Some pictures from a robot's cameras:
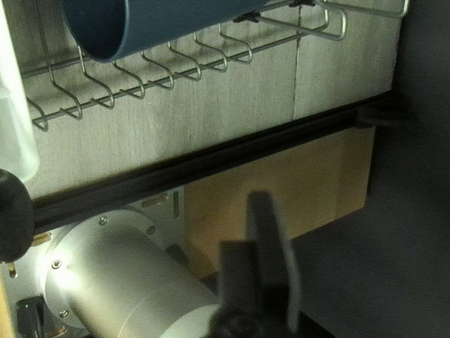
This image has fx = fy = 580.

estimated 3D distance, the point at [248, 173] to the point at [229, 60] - 13.5 centimeters.
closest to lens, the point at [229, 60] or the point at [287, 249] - The point at [287, 249].
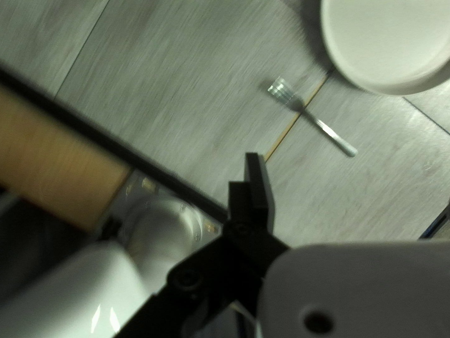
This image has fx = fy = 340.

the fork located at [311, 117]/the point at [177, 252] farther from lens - The fork located at [311, 117].
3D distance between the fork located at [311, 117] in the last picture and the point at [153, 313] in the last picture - 47.1 centimeters.
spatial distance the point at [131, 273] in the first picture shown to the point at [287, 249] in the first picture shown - 36.0 centimeters.
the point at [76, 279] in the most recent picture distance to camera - 25.6 centimeters.
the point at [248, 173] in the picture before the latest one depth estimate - 62.5 centimeters.
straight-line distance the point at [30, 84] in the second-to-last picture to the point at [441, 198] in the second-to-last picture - 51.1 centimeters.
